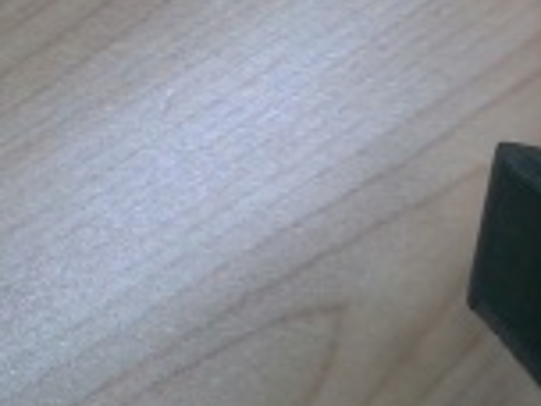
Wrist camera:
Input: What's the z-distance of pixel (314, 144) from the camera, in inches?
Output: 5.0 inches.
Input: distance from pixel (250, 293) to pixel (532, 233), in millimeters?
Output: 40 millimeters.
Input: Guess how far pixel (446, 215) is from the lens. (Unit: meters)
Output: 0.126 meters.
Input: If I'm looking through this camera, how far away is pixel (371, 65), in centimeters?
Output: 13.5 centimeters.
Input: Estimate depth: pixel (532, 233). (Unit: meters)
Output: 0.092 meters.
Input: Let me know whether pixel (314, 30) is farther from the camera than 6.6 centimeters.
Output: Yes.
